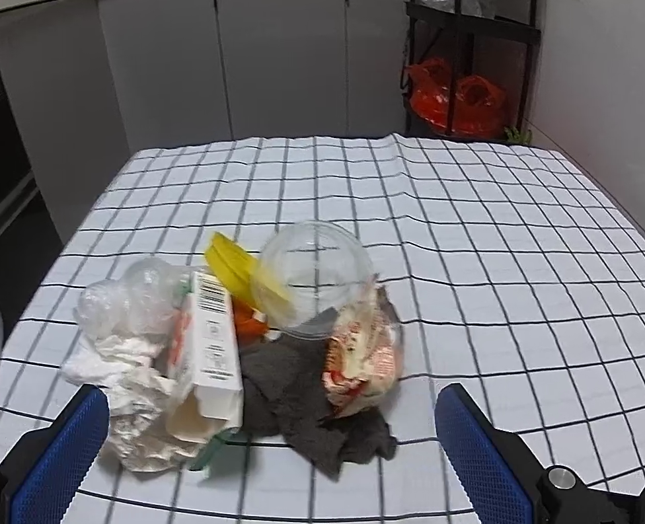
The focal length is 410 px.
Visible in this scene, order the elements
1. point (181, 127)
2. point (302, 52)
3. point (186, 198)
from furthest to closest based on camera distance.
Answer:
point (181, 127), point (302, 52), point (186, 198)

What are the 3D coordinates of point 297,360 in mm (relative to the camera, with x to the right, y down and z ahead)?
(-14, 59, 240)

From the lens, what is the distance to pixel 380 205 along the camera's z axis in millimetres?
428

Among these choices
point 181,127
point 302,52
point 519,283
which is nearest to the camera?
point 519,283

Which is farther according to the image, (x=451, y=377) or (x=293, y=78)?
(x=293, y=78)

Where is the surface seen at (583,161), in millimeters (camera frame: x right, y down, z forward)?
(495, -192, 633)

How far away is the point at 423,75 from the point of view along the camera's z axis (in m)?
0.883

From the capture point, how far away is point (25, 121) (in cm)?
64.7

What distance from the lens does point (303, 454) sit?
0.220 metres

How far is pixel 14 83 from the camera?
59.1cm

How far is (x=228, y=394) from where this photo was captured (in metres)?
0.199

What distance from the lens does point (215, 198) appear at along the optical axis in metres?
0.449

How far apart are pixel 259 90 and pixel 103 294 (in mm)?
1022

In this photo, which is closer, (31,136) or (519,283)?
(519,283)

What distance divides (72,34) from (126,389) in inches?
40.48

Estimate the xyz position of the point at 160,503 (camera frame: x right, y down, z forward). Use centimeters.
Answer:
(-8.9, 13.8, 18.9)

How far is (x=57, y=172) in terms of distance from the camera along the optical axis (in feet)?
2.589

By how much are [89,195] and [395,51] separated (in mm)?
941

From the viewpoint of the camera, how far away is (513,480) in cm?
6.8

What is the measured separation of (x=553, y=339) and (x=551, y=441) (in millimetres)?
92

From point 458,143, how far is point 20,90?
841mm

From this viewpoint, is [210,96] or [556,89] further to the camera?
[210,96]

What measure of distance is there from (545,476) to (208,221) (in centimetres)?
39.5
